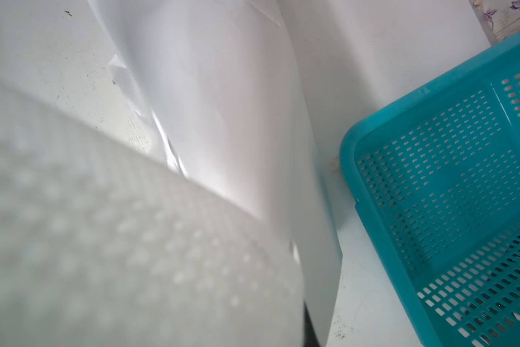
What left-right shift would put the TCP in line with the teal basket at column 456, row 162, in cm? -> 27.4 centimetres right
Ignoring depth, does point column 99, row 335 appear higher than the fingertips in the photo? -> no
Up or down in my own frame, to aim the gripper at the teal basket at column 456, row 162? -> down
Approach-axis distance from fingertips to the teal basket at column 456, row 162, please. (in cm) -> 22.6 centimetres
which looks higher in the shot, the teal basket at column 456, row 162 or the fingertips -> the teal basket at column 456, row 162
